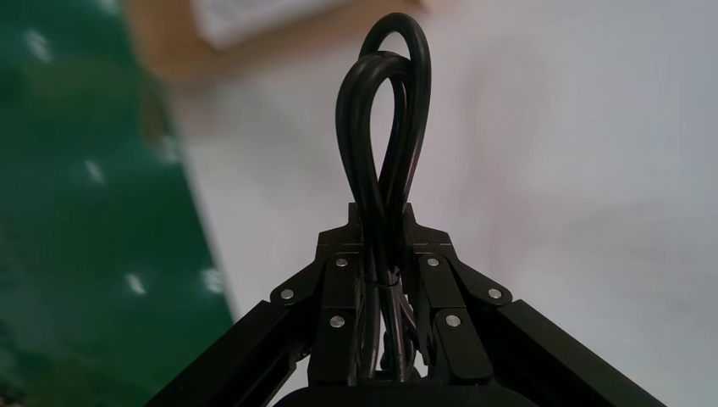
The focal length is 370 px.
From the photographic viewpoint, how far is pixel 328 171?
0.914ft

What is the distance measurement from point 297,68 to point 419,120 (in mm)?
158

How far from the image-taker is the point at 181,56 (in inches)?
11.63

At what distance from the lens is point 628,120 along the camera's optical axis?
191 millimetres

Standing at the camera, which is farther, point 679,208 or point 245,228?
point 245,228

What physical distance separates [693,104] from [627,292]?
106 mm

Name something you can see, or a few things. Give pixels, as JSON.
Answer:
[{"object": "looped thick black cable", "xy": [385, 101]}]

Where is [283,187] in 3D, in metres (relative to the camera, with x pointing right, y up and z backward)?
(-0.063, 0.017, -0.303)

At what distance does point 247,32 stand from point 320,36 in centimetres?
6.2

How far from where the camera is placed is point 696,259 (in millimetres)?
196

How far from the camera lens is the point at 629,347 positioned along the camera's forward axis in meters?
0.222

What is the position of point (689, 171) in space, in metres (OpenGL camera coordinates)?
(0.168, 0.019, -0.186)

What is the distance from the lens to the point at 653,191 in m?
0.195

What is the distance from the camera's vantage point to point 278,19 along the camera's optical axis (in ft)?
0.846

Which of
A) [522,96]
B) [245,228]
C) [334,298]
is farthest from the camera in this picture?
[245,228]

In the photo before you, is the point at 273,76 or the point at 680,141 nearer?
the point at 680,141

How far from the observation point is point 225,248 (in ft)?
1.159

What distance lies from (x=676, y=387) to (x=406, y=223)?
0.684 feet
